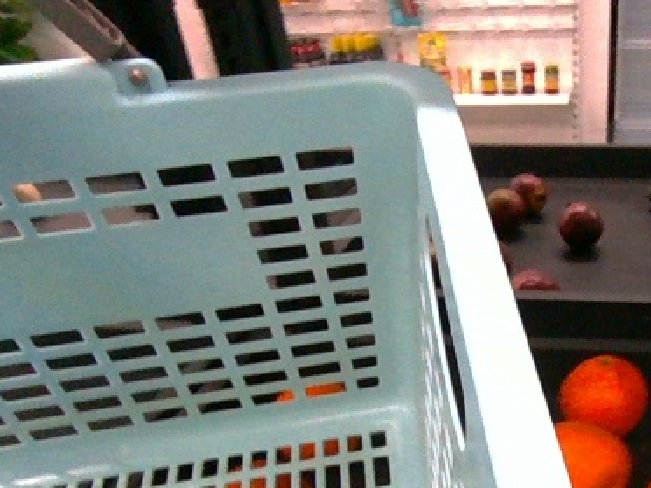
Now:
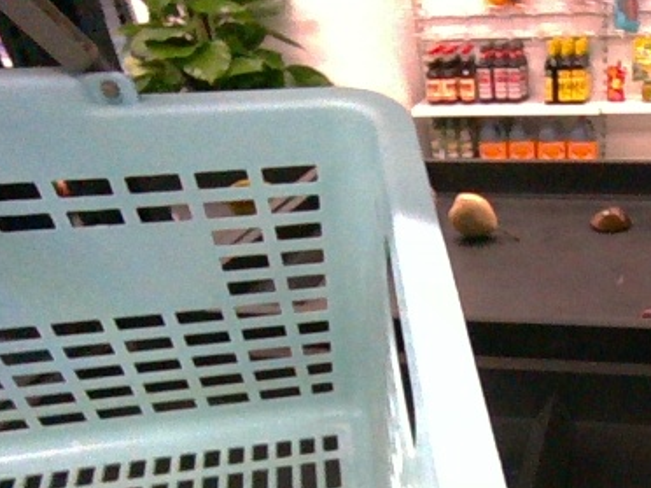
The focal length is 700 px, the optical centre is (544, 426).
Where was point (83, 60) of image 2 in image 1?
moved
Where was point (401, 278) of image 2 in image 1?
moved
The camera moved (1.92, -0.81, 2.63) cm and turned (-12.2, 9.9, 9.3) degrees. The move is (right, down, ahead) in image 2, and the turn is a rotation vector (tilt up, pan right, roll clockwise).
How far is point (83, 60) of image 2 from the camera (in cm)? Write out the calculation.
Match in image 1: it moved, so can't triangulate
Estimated depth ≈ 27.6 cm
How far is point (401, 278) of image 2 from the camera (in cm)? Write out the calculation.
Match in image 1: it moved, so can't triangulate
Estimated depth ≈ 24.1 cm
